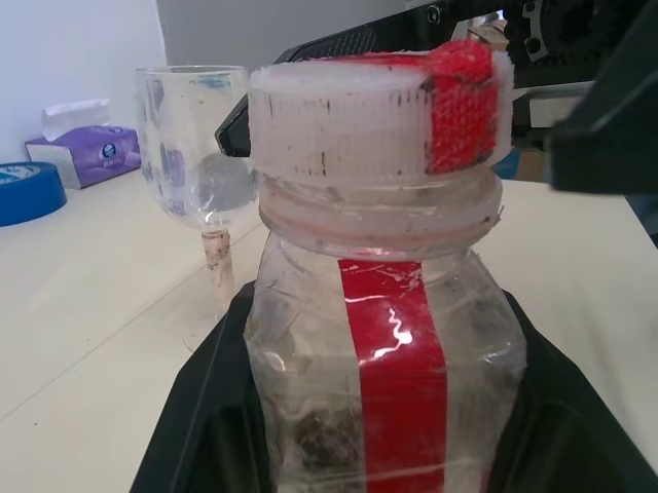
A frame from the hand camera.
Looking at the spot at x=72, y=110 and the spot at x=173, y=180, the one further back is the spot at x=72, y=110.
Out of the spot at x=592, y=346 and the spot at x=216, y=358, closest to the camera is the spot at x=216, y=358.
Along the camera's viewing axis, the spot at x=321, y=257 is 0.06 meters out.
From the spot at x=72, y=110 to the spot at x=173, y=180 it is 0.49 meters.
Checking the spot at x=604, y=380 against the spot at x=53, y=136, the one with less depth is the spot at x=604, y=380.
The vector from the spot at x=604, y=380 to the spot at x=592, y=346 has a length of 0.03 meters.
